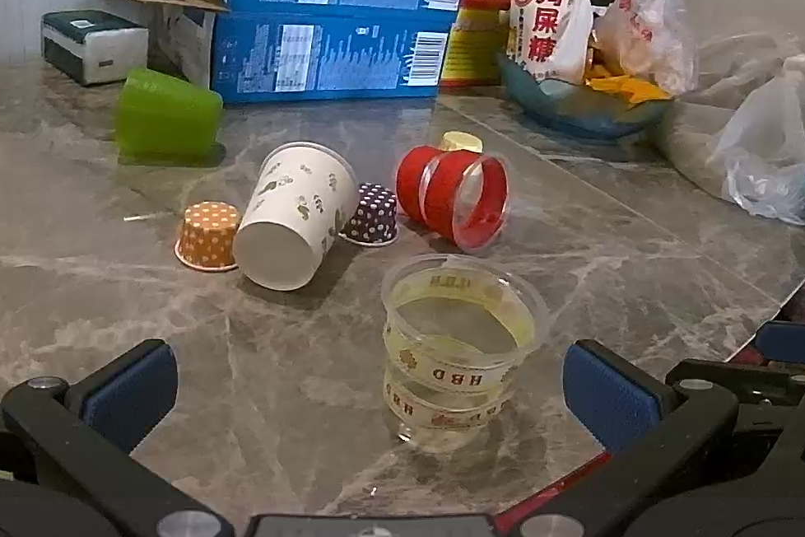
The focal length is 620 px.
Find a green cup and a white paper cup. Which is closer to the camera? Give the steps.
Green cup: at (165, 117), depth ≈ 50.3 cm
White paper cup: at (307, 195), depth ≈ 38.3 cm
Compare the depths: 38.3 < 50.3
Closer: white paper cup
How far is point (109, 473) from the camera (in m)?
0.068
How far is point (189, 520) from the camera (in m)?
0.061
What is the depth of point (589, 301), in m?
0.432
